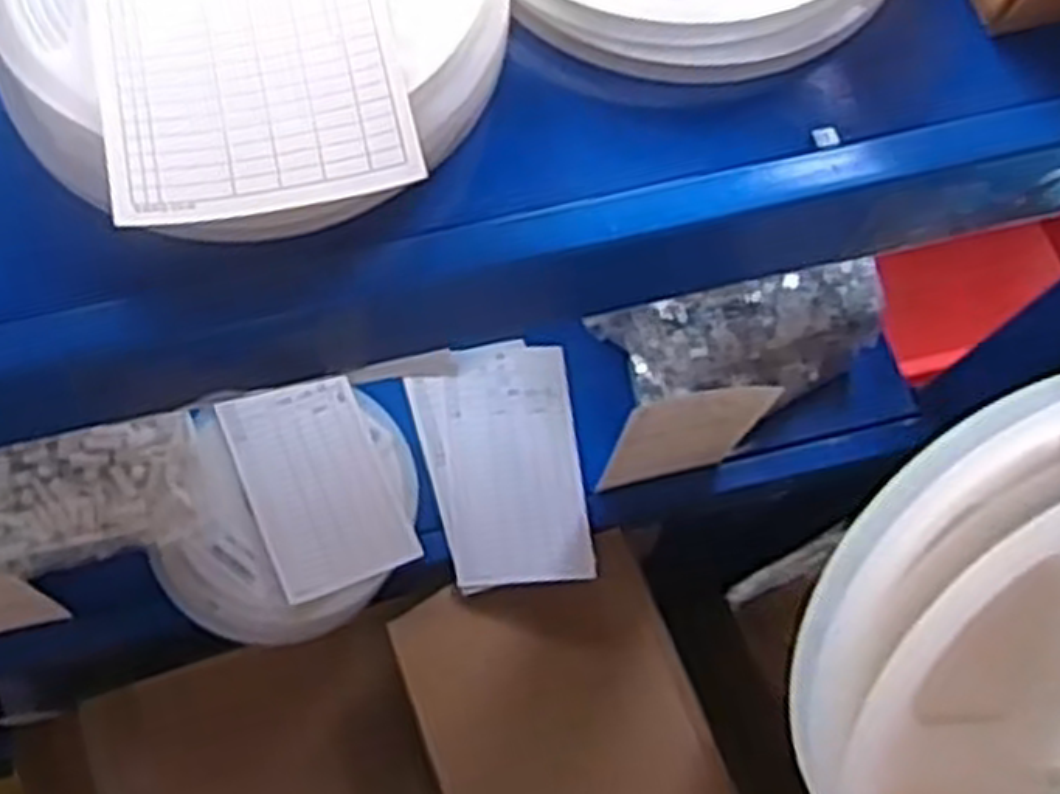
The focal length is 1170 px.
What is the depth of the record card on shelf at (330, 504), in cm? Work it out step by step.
Opposite edges: (281, 387), (357, 584)
Real size ≈ 14.3 cm
Size in pixels = √((357 - 281)² + (584 - 387)²) = 211 px
Distance from the camera = focal length · real size / size in pixels = 1170 · 14.3 / 211 = 79.3 cm
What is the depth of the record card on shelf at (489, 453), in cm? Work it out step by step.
Opposite edges: (479, 347), (516, 584)
Real size ≈ 16.8 cm
Size in pixels = √((516 - 479)² + (584 - 347)²) = 240 px
Distance from the camera = focal length · real size / size in pixels = 1170 · 16.8 / 240 = 81.9 cm
